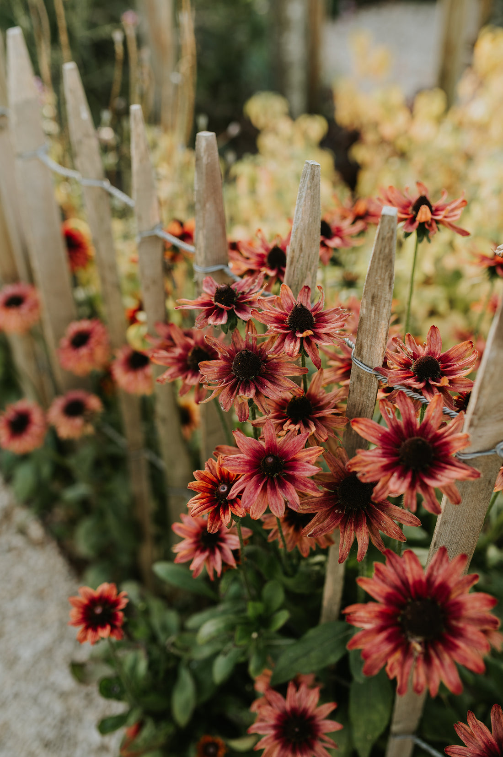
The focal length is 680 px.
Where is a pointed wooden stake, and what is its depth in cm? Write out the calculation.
Location: (112, 297)
Edges: (70, 63), (150, 585)
Apparent size = sqrt((150 - 70)^2 + (585 - 63)^2) = 528 px
Actual size ≈ 56.7 cm
Distance = focal length * actual size / apparent size = 680 * 56.7 / 528 = 73.0 cm
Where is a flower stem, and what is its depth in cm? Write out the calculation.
Location: (411, 288)
Edges: (404, 337), (417, 234)
Apparent size = sqrt((417 - 404)^2 + (337 - 234)^2) = 104 px
Actual size ≈ 8.3 cm
Distance = focal length * actual size / apparent size = 680 * 8.3 / 104 = 54.3 cm
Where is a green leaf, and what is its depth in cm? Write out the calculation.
Location: (312, 651)
Edges: (271, 678), (350, 628)
Apparent size = sqrt((350 - 271)^2 + (678 - 628)^2) = 93 px
Actual size ≈ 7.1 cm
Distance = focal length * actual size / apparent size = 680 * 7.1 / 93 = 51.9 cm
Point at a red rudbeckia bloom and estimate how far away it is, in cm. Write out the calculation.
Location: (423, 622)
Edges: (347, 607), (500, 645)
Apparent size = sqrt((500 - 347)^2 + (645 - 607)^2) = 158 px
Actual size ≈ 8.4 cm
Distance = focal length * actual size / apparent size = 680 * 8.4 / 158 = 36.2 cm
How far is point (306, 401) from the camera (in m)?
0.452
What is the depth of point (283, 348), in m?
0.428
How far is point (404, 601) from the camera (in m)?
0.369
